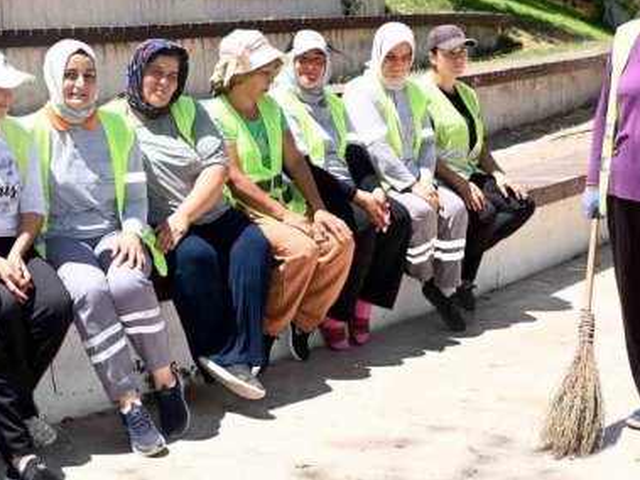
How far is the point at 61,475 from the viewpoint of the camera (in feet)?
13.4

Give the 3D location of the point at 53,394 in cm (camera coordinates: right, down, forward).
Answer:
(-107, 62, 485)

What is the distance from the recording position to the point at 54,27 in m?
8.97

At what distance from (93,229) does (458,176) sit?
2346mm

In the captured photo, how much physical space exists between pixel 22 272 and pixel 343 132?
222 centimetres

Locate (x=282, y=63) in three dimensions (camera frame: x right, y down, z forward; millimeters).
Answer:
(-178, -842, 5801)

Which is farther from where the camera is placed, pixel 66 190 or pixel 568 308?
pixel 568 308

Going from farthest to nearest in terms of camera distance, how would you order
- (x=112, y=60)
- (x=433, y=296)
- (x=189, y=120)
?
(x=112, y=60) → (x=433, y=296) → (x=189, y=120)

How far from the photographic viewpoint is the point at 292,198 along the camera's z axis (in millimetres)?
5811

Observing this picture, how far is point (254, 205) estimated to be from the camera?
5548 millimetres

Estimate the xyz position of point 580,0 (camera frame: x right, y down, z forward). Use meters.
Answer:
(5.12, -4.72, 24.30)

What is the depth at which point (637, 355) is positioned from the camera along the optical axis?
4.81 meters

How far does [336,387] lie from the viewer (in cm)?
534

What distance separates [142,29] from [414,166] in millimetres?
3012

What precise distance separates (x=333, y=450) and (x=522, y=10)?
14.1 metres

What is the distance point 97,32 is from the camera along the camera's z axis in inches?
324

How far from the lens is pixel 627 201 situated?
182 inches

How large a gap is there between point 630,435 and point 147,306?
190 centimetres

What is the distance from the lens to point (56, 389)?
486 cm

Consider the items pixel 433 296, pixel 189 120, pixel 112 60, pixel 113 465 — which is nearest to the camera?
pixel 113 465

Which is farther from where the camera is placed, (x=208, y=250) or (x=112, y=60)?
(x=112, y=60)

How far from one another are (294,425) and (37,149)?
1484 millimetres

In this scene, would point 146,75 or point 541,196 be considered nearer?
point 146,75
